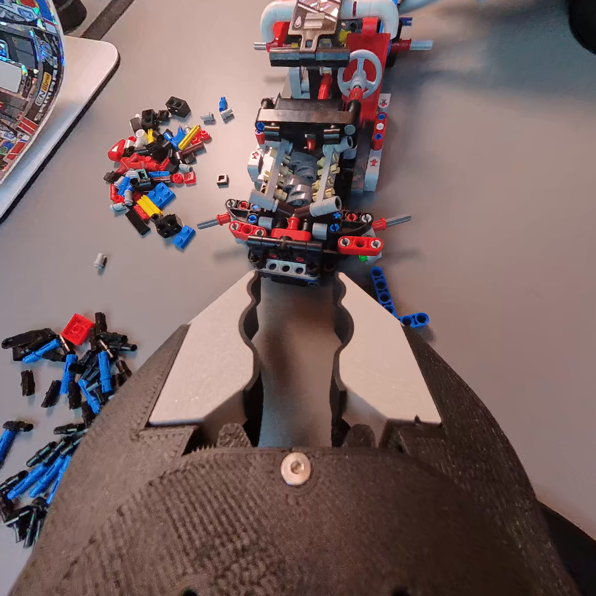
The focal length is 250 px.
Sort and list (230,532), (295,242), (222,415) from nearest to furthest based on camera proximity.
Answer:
(230,532)
(222,415)
(295,242)

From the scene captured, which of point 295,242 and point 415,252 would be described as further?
point 415,252

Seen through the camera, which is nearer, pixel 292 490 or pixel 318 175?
pixel 292 490

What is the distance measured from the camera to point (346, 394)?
2.76 inches

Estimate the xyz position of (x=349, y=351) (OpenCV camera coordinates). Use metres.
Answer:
(0.017, 0.018, 0.083)

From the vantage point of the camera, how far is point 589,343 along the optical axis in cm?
13.0

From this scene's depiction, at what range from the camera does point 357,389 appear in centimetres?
7.1

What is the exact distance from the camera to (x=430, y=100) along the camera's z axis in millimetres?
186

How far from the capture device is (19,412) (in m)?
0.160

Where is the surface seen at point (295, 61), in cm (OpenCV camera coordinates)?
(-0.1, -11.8, 12.5)

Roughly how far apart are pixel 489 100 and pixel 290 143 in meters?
0.156

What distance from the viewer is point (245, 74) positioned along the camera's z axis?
21.9 cm

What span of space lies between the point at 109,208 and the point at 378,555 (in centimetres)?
25.2

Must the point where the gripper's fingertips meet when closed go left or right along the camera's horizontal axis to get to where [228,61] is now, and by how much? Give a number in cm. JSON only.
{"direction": "left", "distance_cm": 6.3}

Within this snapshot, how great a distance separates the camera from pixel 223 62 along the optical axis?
0.743ft

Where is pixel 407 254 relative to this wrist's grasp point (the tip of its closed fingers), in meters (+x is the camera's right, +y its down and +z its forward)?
(0.068, -0.013, 0.004)

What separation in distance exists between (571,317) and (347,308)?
131 millimetres

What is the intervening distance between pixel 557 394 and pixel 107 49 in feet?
1.476

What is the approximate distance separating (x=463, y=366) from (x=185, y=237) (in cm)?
19.2

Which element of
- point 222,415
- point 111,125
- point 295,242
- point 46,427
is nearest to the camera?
point 222,415

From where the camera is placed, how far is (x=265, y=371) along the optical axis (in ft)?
0.487

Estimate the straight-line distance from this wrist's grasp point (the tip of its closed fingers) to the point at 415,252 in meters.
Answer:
0.075

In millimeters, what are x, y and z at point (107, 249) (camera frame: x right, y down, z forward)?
(-142, -36, 187)

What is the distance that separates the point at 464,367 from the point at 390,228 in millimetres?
92

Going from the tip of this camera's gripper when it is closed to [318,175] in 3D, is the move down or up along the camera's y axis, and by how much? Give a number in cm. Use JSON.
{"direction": "up", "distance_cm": 5.3}

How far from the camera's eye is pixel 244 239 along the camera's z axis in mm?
144

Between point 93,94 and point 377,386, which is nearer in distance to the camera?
point 377,386
